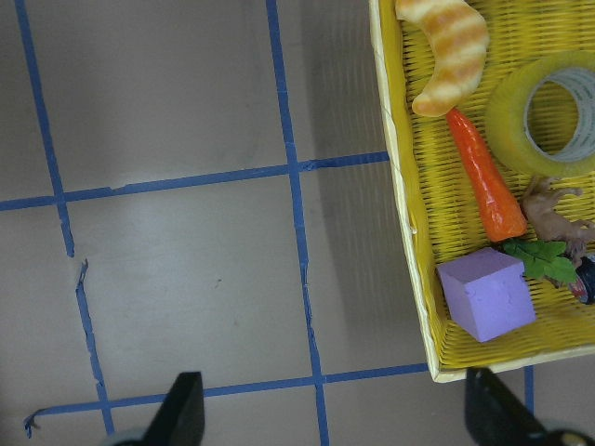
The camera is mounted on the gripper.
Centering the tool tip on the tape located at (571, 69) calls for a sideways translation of 22.1cm to the right.
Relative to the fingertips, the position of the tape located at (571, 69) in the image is higher.
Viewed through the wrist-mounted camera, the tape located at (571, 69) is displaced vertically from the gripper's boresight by 17.0cm up.
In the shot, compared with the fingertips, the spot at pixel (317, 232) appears higher.
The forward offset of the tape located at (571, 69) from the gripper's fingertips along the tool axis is 23.3cm.
